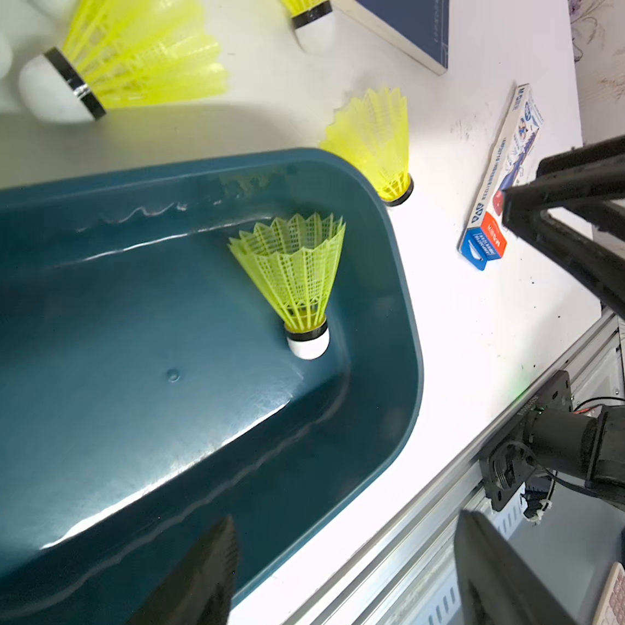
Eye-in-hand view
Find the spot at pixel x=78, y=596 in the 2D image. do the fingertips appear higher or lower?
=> higher
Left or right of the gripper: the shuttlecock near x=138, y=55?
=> left
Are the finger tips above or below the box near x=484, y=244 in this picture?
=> below
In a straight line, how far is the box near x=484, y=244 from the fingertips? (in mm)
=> about 313 mm
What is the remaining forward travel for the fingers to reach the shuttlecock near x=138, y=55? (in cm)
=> about 12.0 cm
